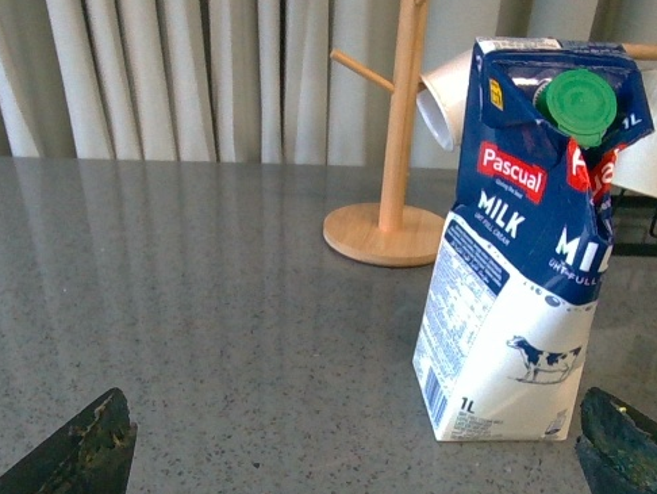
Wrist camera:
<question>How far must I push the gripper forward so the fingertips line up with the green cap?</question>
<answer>150 mm.</answer>
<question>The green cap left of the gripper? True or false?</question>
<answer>False.</answer>
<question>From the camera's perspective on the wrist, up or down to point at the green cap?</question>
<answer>Up.</answer>
